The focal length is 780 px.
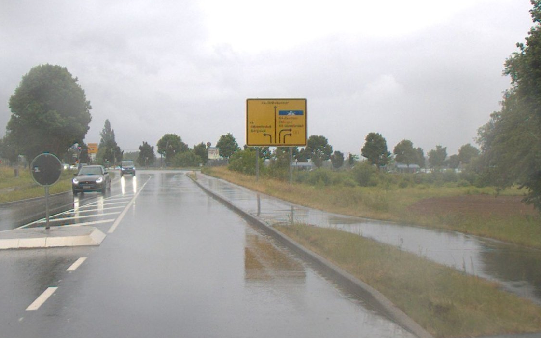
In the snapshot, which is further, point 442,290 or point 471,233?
point 471,233

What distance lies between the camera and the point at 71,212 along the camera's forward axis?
1009 inches

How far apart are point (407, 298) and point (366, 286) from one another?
0.93 meters

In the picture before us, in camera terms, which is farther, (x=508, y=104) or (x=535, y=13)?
(x=508, y=104)

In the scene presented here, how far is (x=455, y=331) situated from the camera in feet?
24.3

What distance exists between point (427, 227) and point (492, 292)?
968cm

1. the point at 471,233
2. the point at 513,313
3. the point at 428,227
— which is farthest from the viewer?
the point at 428,227

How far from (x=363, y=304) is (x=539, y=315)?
6.20 ft

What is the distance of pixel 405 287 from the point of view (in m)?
8.97

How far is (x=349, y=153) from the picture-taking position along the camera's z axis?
46052 millimetres

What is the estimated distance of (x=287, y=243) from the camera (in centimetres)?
1508

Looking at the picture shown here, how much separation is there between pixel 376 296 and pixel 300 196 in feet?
71.6

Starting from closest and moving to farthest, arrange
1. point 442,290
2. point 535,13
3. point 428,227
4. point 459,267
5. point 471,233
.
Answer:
point 442,290 < point 459,267 < point 471,233 < point 428,227 < point 535,13

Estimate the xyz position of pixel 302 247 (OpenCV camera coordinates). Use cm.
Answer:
(56, 132, 1394)

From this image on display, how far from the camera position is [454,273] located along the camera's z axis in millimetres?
10203

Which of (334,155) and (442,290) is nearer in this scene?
(442,290)

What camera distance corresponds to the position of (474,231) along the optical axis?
1707cm

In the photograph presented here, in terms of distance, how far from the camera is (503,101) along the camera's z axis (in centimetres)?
3078

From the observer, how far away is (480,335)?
726 cm

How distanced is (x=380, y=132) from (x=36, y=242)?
33.7m

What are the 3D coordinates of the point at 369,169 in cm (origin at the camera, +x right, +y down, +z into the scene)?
(573, 1, 4605)

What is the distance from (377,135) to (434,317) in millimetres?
38456

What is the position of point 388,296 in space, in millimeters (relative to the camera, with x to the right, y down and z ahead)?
(1310, 1362, 8900)
